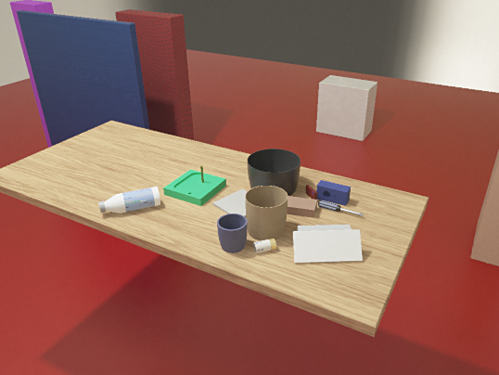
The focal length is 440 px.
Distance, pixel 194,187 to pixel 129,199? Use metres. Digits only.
0.18
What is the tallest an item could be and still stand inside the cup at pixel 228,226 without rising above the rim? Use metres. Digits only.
0.07
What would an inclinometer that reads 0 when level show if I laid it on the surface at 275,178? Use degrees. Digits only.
88
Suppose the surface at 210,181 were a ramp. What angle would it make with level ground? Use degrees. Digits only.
0
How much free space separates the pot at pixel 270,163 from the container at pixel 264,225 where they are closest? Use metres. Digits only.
0.09
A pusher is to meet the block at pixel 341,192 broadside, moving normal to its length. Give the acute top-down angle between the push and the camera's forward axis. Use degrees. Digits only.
28
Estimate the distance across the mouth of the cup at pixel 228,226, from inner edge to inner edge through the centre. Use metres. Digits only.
0.06
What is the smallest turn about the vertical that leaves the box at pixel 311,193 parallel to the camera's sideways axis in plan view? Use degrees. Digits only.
66
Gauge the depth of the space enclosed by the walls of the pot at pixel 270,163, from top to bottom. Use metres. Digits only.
0.09
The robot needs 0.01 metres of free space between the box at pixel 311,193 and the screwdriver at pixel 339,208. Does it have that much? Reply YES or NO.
YES.
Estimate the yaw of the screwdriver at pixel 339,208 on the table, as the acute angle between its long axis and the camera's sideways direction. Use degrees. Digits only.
30
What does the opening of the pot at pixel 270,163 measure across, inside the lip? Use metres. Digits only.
0.15
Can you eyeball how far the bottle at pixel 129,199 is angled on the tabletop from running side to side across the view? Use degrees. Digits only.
21
